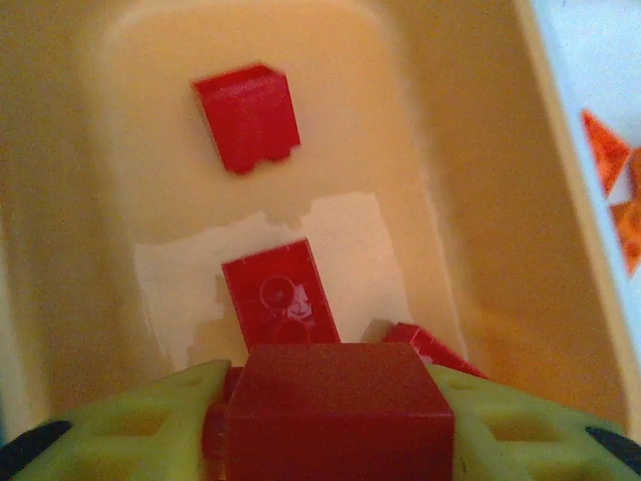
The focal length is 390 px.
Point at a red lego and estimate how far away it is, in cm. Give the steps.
Position in the image: (336, 412)
Endpoints: (226, 411), (451, 411)
Apparent span = 451 - 226 = 225 px
Physical span ~ 3.7 cm
Distance from the camera = focal length * physical span / apparent span = 390 * 3.7 / 225 = 6.4 cm
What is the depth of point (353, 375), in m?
0.074
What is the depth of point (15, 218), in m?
0.092
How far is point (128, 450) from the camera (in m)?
0.057
